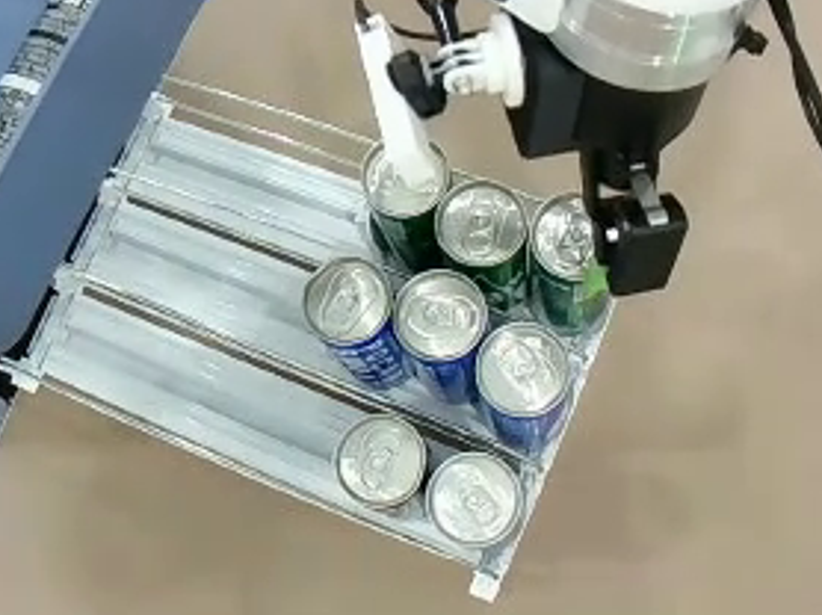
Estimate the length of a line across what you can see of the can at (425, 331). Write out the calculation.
Real size: about 4.6 cm
Endpoints: (394, 324), (478, 343)
Size in the image = sqrt((478 - 394)^2 + (343 - 324)^2) = 86 px
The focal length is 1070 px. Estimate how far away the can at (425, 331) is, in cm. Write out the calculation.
Depth = focal length * real size / size in the image = 1070 * 4.6 / 86 = 57.2 cm
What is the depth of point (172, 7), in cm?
51.3
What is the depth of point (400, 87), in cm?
42.6
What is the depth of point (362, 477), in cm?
58.0
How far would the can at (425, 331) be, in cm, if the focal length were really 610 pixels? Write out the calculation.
Depth = focal length * real size / size in the image = 610 * 4.6 / 86 = 32.6 cm
